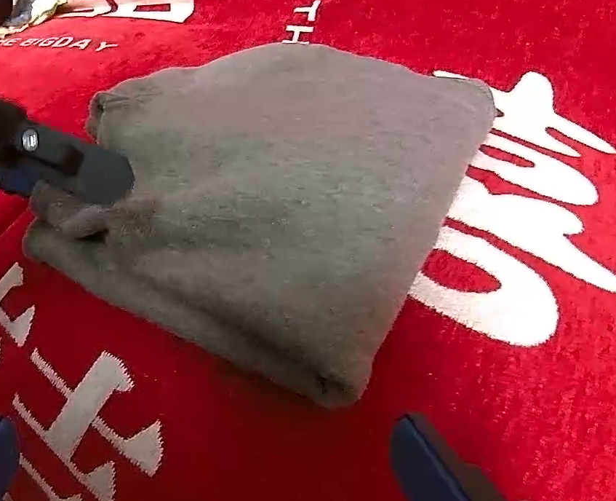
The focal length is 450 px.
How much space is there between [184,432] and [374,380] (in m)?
0.08

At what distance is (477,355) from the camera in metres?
0.19

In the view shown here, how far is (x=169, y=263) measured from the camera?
7.77 inches

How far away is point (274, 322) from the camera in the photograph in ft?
0.55

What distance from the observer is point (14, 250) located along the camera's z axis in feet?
0.81

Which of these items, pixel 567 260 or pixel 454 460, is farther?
pixel 567 260

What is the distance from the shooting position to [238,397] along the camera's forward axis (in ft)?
0.58

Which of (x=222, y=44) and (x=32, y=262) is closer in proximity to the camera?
(x=32, y=262)

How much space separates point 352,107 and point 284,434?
0.591ft

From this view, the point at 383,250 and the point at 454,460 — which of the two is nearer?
the point at 454,460

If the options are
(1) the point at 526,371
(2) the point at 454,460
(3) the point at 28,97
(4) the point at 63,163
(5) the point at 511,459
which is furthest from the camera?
(3) the point at 28,97

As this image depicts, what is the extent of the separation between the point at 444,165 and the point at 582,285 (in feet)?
0.34

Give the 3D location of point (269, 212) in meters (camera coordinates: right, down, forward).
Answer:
(-0.016, -0.016, 0.194)

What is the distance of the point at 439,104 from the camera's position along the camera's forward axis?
0.27 m

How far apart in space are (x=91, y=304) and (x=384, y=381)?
5.89 inches

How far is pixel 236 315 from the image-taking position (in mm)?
178

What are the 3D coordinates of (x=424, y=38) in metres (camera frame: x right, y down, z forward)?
(0.124, -0.207, 0.401)

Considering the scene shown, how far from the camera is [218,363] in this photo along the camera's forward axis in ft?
0.61

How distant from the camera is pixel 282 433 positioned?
0.17 metres

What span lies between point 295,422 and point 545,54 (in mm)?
384

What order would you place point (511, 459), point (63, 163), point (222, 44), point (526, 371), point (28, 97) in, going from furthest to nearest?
point (222, 44) > point (28, 97) > point (526, 371) > point (511, 459) > point (63, 163)

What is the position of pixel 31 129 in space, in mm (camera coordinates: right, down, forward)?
(-88, -42, 124)

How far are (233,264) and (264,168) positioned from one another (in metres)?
0.05
